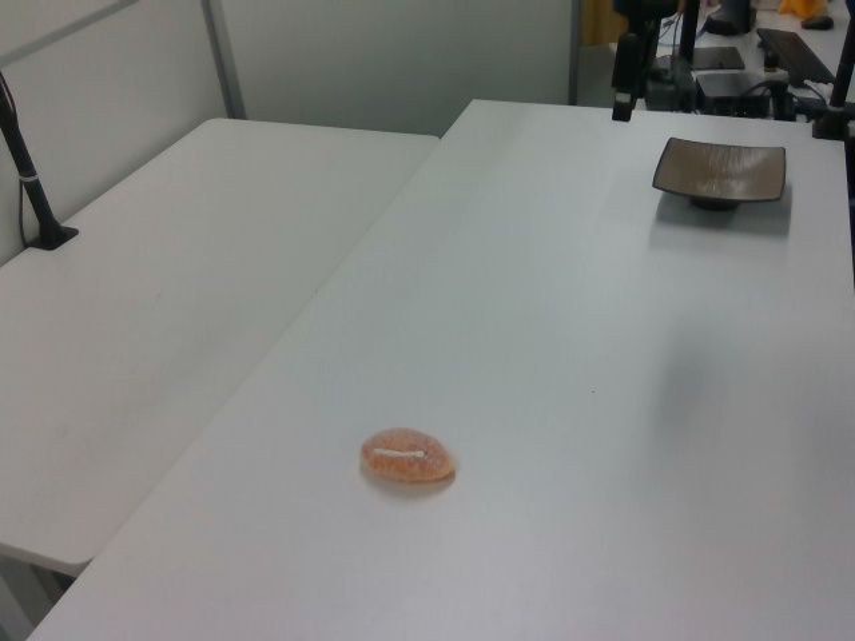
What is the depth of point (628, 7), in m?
0.925
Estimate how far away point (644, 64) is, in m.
0.947
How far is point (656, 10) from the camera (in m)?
0.917
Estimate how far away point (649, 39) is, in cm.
94.9
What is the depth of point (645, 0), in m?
0.913
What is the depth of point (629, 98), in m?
0.963
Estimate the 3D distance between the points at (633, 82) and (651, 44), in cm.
5.8
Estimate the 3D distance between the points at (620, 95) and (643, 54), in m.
0.054
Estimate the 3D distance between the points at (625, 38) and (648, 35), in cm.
5.7
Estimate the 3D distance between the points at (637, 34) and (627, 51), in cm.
3.4
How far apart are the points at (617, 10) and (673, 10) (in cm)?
6.3
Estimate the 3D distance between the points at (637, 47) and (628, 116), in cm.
9.0
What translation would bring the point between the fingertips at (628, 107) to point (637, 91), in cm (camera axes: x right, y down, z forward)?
1.9, -2.8, 2.8
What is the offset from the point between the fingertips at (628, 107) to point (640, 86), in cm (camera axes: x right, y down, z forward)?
2.1, -3.4, 2.4
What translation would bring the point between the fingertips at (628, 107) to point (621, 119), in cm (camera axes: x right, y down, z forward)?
-1.7, 2.4, -3.8
